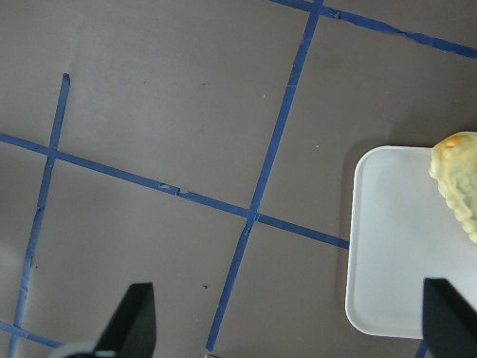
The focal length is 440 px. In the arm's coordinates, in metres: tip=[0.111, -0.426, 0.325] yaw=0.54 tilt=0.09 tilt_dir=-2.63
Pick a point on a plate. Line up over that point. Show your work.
Plate: at (408, 239)
Spot straight below the gripper: (293, 150)
Error right in the image ≈ 0.126 m
Error up in the image ≈ -0.101 m
Image right, in the arm's axes = (cos(yaw), sin(yaw)) = (cos(0.54), sin(0.54)) = (0.858, 0.514)
Image up, in the arm's axes = (-sin(yaw), cos(yaw)) = (-0.514, 0.858)
Move = error right × image right + error up × image up = 0.126 × (0.858, 0.514) + (-0.101) × (-0.514, 0.858) = (0.160, -0.022) m
Target = tip + move = (0.111, -0.426) + (0.160, -0.022) = (0.271, -0.448) m
Distance to move = √(0.160² + (-0.022)²) = 0.162 m
Lined up before the move (within 0.02 m)? 0.162 ≥ 0.02, so no
